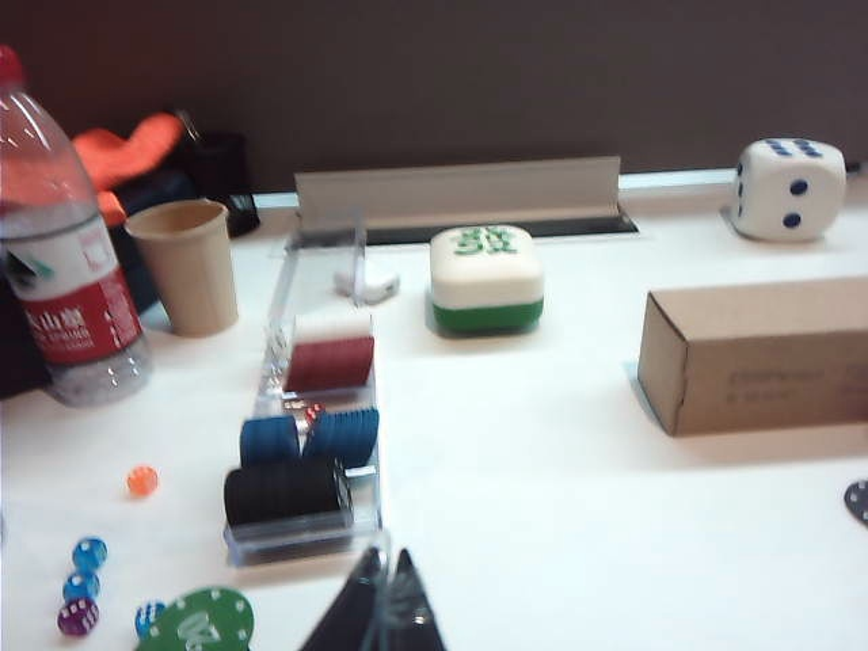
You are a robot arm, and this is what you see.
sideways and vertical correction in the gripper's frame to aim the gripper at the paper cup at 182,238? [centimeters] Shift 18.6 cm to the left and 8.2 cm down.
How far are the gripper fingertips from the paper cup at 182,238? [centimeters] 41.3 cm, roughly.
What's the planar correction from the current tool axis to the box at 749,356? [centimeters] The alignment correction needed for the box at 749,356 in the end effector's frame is 17.5 cm to the right and 10.0 cm down.
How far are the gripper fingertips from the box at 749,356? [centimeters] 30.4 cm, roughly.
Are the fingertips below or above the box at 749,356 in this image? In the image, the fingertips are below the box at 749,356.
